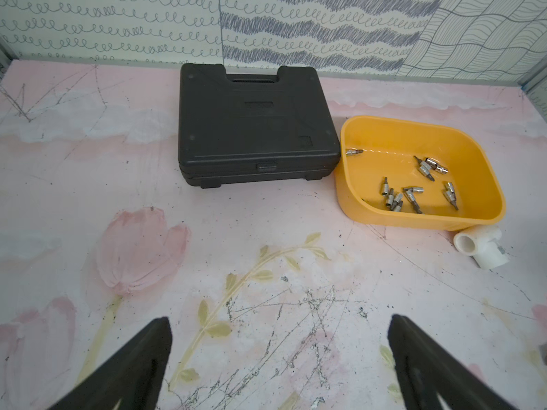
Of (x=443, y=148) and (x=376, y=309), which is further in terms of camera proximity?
(x=443, y=148)

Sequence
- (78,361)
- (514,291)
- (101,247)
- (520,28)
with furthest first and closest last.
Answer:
(520,28) → (514,291) → (101,247) → (78,361)

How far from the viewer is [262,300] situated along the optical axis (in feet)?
0.979

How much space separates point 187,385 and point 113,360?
23.1cm

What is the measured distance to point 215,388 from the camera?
25.7cm

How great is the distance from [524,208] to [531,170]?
10.6cm

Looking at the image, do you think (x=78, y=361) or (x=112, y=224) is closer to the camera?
(x=78, y=361)

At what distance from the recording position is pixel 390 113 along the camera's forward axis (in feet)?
1.551

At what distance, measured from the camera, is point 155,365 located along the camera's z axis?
0.289 ft

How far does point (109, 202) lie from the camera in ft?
1.073

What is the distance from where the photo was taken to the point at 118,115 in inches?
15.23

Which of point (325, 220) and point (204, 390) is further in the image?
point (325, 220)

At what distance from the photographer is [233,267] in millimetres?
311

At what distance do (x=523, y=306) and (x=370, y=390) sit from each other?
0.891 feet

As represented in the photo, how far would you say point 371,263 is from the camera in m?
0.335

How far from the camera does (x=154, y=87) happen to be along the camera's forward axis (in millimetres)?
422

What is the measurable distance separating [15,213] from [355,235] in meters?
0.457

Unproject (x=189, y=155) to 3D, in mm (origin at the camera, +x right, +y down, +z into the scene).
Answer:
(-107, -59, 298)

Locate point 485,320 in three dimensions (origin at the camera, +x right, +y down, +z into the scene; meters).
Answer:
(0.297, 0.151, 0.320)

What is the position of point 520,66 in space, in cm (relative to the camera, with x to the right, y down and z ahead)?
(63.9, -33.4, 57.2)

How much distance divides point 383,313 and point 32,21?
0.700 m

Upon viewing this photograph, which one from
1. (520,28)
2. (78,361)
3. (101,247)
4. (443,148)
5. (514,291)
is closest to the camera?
(78,361)

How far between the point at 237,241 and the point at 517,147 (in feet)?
2.008
